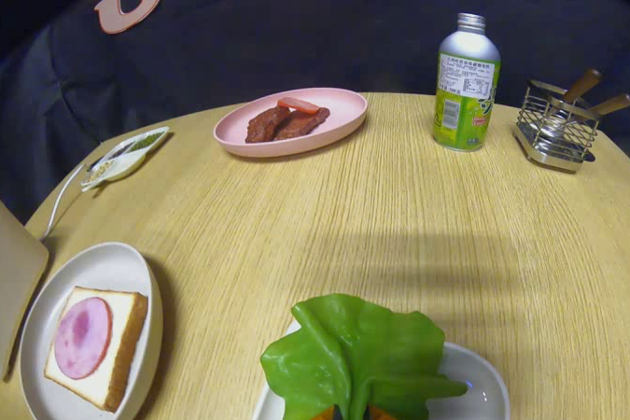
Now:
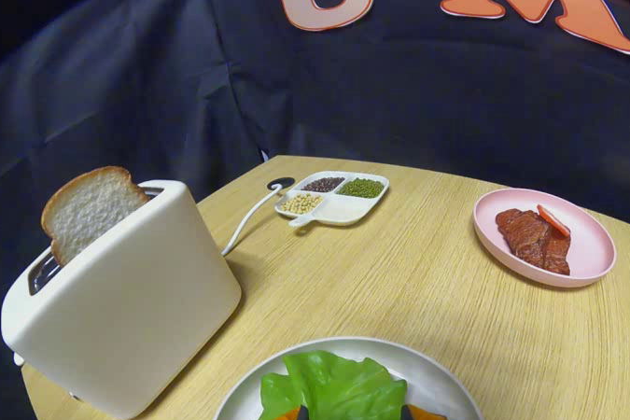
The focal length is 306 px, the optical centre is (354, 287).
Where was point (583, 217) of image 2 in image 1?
[343, 96]
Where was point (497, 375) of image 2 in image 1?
[205, 247]
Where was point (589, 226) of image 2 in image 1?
[344, 99]
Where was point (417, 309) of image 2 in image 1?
[154, 216]
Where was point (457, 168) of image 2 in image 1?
[250, 98]
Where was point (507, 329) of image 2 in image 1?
[225, 206]
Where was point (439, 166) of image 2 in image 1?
[235, 102]
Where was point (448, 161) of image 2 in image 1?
[241, 95]
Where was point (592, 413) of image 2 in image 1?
[321, 262]
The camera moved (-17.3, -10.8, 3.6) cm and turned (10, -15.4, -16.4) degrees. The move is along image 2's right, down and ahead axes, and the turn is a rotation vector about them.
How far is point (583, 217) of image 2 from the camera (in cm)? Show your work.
Match in image 1: (343, 96)
Lens distortion: too large to triangulate
Depth ≈ 34.7 cm
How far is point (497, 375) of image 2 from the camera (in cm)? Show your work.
Match in image 1: (205, 247)
Lens distortion: too large to triangulate
Depth ≈ 23.6 cm
